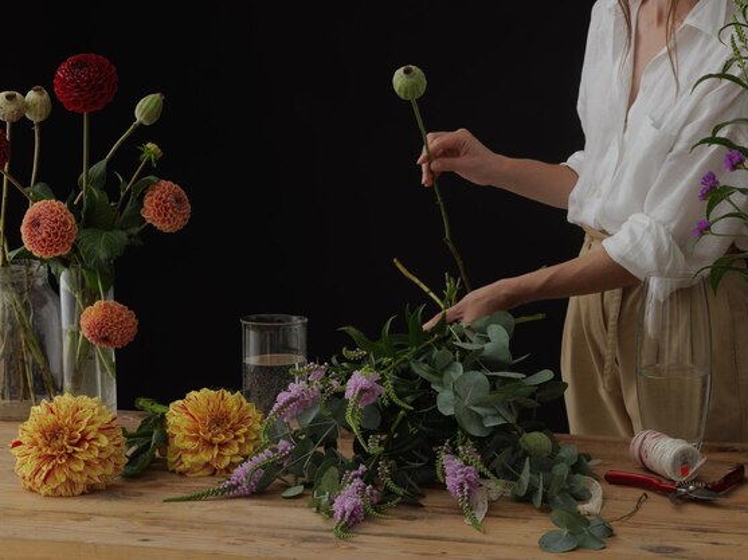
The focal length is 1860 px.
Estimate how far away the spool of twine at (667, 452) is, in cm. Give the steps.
Opposite edges: (631, 440), (699, 470)
Physical span ≈ 10.1 cm
Span in the image = √((699 − 631)² + (470 − 440)²) = 74 px
Depth = focal length × physical span / span in the image = 1860 × 10.1 / 74 = 253.9 cm
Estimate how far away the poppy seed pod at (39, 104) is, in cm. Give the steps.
Opposite edges: (38, 85), (38, 123)
Physical span ≈ 5.9 cm
Span in the image = 123 − 85 = 38 px
Depth = focal length × physical span / span in the image = 1860 × 5.9 / 38 = 288.8 cm
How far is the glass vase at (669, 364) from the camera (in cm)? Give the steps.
Opposite edges: (700, 281), (695, 447)
Physical span ≈ 22.9 cm
Span in the image = √((700 − 695)² + (447 − 281)²) = 166 px
Depth = focal length × physical span / span in the image = 1860 × 22.9 / 166 = 256.6 cm
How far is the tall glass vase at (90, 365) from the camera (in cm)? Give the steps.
Opposite edges: (73, 269), (78, 394)
Physical span ≈ 19.3 cm
Span in the image = √((78 − 73)² + (394 − 269)²) = 125 px
Depth = focal length × physical span / span in the image = 1860 × 19.3 / 125 = 287.2 cm
